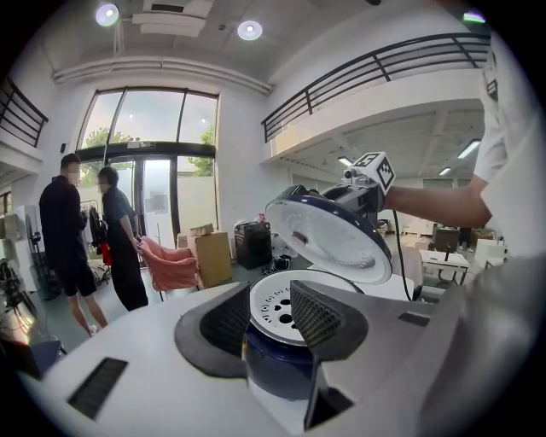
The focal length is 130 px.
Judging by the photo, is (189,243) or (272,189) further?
(272,189)

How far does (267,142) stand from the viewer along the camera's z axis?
2970 mm

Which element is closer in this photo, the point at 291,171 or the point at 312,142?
the point at 312,142

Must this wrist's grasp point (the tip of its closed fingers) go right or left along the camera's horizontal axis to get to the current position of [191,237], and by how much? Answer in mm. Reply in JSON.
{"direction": "left", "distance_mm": 1133}

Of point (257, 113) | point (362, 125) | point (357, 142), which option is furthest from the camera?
point (257, 113)

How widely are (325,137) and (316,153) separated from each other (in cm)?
130.9

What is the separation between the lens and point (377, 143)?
2317 mm

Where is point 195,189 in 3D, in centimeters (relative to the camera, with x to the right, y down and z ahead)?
(-171.6, -67.3, 271.1)

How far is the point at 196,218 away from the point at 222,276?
155.5 centimetres

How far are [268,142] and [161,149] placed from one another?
2478 millimetres

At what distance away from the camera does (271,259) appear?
2700mm

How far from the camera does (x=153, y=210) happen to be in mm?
2180

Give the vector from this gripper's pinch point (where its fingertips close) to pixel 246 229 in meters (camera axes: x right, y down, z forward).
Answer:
(-0.437, 0.129, 2.167)

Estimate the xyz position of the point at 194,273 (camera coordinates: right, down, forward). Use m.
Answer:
(-0.937, 0.682, 1.411)

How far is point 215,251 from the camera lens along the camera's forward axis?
183.0cm

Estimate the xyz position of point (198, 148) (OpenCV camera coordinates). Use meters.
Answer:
(-1.688, -1.652, 2.596)

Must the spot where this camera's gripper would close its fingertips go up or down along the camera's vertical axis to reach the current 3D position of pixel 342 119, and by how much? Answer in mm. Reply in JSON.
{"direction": "up", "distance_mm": 1609}

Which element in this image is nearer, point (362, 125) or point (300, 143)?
point (362, 125)

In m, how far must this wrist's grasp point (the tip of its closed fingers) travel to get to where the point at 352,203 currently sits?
0.201

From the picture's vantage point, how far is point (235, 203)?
3067 mm

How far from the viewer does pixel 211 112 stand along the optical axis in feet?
8.812

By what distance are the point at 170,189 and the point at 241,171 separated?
1.699 metres

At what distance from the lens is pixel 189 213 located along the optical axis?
2658 millimetres

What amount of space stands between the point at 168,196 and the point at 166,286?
201.0 centimetres

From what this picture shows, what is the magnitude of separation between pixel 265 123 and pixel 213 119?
1.443 m

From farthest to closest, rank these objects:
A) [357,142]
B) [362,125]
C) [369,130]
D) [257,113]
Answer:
[257,113] → [357,142] → [369,130] → [362,125]

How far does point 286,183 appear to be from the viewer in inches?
156.83
